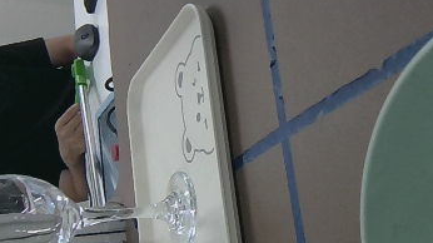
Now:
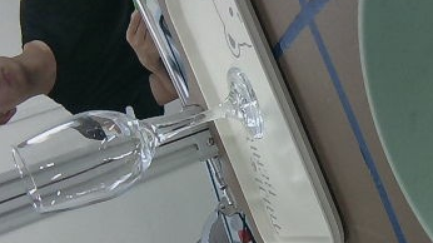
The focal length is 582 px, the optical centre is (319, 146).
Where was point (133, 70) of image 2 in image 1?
[49, 160]
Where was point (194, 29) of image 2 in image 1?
[148, 128]
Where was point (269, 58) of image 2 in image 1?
[228, 167]
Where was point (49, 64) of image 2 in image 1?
out of view
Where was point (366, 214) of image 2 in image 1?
out of view
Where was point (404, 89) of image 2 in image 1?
[396, 202]
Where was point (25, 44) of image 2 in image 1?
out of view
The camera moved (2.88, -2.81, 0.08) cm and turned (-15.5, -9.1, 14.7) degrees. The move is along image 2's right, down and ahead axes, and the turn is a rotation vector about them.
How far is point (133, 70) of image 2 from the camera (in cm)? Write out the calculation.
Match in image 1: (49, 160)
Lens distortion: small
Without the rotation = (49, 160) rotated by (15.5, 9.1, -14.7) degrees = (143, 60)
Disparity in x = 143 - 133 = 10 px
Pixels from centre = 143 - 319 = -176 px
Depth = (focal length * move right - pixels from centre * move ahead) / disparity = (582 * 2.88 - (-176) * 0.08) / 10 = (1676.16 - (-14.08)) / 10 = 1690.24 / 10 = 169.0 cm
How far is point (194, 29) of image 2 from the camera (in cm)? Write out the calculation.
Match in image 1: (148, 128)
Lens distortion: small
Without the rotation = (148, 128) rotated by (15.5, 9.1, -14.7) degrees = (221, 3)
Disparity in x = 221 - 194 = 27 px
Pixels from centre = 221 - 319 = -98 px
Depth = (focal length * move right - pixels from centre * move ahead) / disparity = (582 * 2.88 - (-98) * 0.08) / 27 = (1676.16 - (-7.84)) / 27 = 1684 / 27 = 62.4 cm
